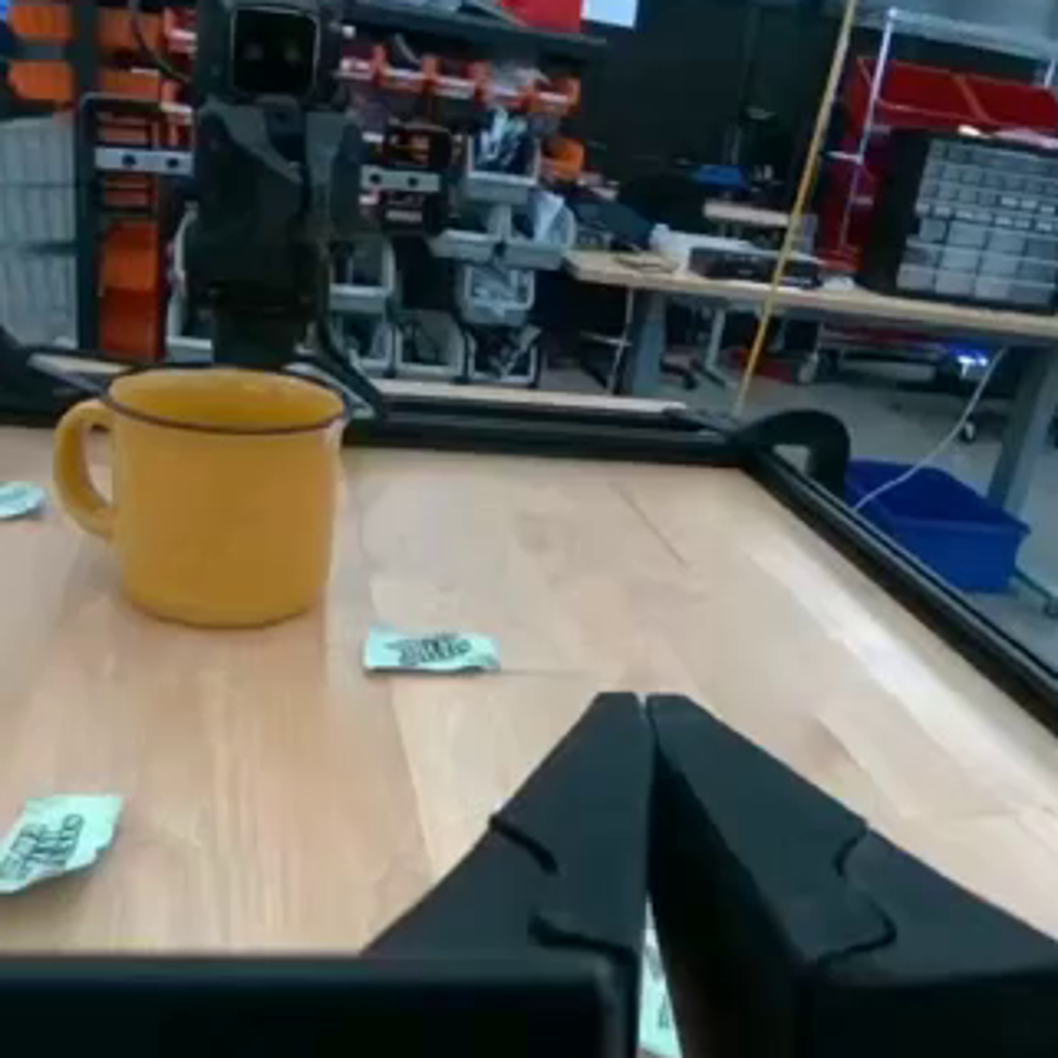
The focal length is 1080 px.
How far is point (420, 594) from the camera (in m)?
0.534
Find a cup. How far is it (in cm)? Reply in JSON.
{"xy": [215, 519], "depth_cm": 45.9}
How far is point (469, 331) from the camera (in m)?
2.366
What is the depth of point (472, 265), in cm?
224.5
